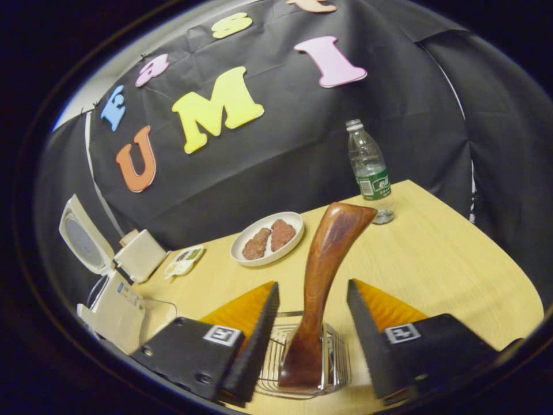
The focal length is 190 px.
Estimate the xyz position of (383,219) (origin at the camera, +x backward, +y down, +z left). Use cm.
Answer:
(-31.7, 2.6, -20.6)

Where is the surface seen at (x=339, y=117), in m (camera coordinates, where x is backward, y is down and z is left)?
(-0.501, -0.326, -0.184)

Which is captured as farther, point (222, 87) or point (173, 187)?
point (173, 187)

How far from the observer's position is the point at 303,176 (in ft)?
1.989

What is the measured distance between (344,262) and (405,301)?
13.4 centimetres

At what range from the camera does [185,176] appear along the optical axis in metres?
0.677

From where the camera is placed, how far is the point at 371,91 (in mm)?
434

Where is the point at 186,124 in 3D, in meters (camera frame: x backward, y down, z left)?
(-0.604, -0.367, 0.373)

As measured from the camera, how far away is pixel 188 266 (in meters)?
0.507

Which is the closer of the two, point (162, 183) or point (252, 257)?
point (252, 257)

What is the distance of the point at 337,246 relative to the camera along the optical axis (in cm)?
10.4

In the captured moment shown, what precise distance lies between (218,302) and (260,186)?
0.447 m

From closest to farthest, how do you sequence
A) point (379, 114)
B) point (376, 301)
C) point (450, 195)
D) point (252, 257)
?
point (376, 301) < point (252, 257) < point (379, 114) < point (450, 195)

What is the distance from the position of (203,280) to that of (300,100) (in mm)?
652

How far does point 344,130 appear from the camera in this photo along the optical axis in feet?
1.696

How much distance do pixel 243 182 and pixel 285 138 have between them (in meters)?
0.224

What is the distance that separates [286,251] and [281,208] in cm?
31.3

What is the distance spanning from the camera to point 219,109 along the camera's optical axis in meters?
0.567

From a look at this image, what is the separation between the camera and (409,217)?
0.295 m

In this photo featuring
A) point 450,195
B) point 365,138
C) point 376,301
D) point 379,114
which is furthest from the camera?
point 450,195

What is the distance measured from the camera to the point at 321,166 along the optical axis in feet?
1.913

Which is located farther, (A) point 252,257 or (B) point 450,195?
(B) point 450,195

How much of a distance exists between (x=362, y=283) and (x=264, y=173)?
0.549 meters
